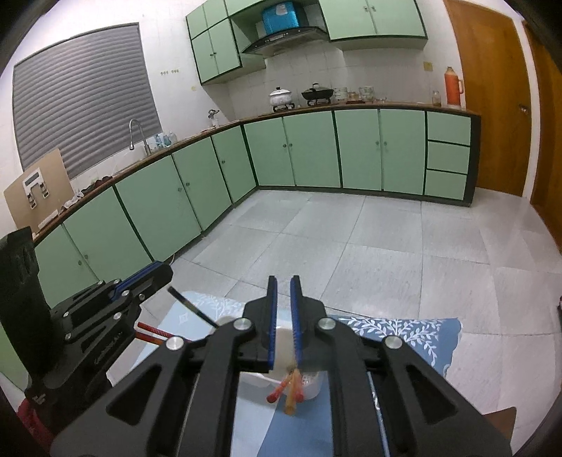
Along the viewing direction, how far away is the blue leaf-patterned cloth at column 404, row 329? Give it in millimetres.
306 millimetres.
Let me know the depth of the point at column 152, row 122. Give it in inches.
64.0 inches.
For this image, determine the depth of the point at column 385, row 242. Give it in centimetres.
124.6 centimetres.
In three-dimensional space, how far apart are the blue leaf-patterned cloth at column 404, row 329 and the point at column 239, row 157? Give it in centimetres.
202.4 centimetres.
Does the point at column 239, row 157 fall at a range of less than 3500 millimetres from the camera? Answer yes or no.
Yes.
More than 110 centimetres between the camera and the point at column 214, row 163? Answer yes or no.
Yes.
